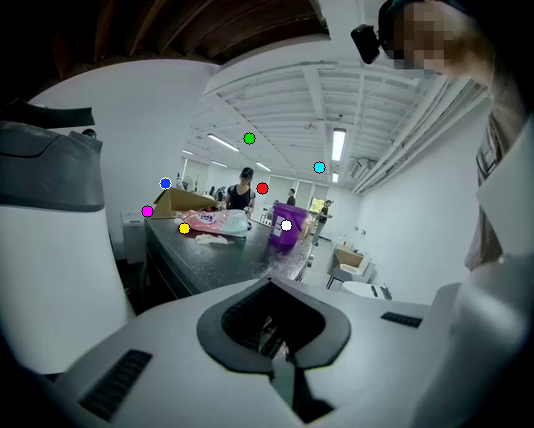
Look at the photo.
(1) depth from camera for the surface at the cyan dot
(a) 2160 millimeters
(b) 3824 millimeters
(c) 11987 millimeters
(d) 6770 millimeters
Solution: (b)
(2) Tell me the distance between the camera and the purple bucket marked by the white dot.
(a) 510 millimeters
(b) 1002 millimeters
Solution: (a)
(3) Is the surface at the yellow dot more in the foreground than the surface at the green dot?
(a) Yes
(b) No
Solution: (a)
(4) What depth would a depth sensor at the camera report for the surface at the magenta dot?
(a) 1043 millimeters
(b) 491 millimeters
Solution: (a)
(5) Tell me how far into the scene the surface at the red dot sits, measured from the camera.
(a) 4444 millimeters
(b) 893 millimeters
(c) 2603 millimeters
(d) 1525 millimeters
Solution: (a)
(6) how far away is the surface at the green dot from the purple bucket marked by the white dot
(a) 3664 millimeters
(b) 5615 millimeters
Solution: (a)
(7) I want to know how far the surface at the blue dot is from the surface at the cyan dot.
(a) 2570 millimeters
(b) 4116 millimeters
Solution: (b)
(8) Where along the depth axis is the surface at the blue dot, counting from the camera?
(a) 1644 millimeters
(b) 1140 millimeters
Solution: (b)
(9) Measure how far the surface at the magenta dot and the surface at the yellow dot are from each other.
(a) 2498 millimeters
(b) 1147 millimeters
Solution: (b)
